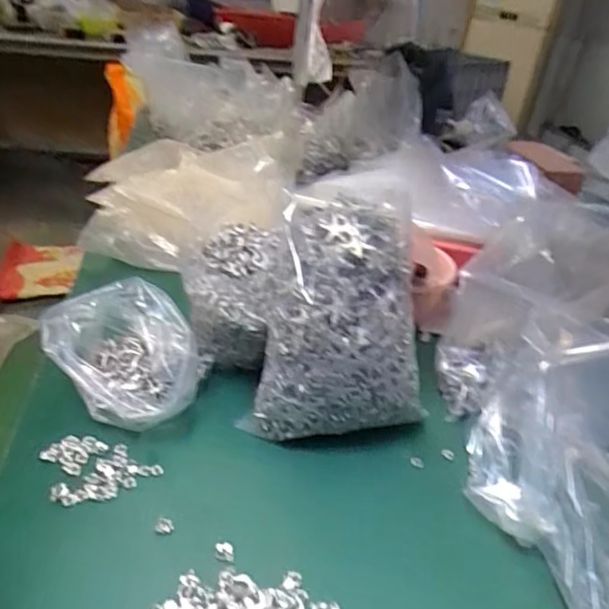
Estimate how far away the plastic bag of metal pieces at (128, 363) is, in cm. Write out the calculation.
Opposite edges: (92, 290), (159, 424)
Real size: about 15.2 cm
Size in pixels = sqrt((159 - 92)^2 + (424 - 290)^2) = 150 px
Focal length: about 540 px
Depth = focal length * real size / size in pixels = 540 * 15.2 / 150 = 54.7 cm
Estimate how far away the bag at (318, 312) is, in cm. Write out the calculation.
Opposite edges: (329, 186), (329, 435)
Real size: about 24.3 cm
Size in pixels = 435 - 186 = 249 px
Depth = focal length * real size / size in pixels = 540 * 24.3 / 249 = 52.7 cm
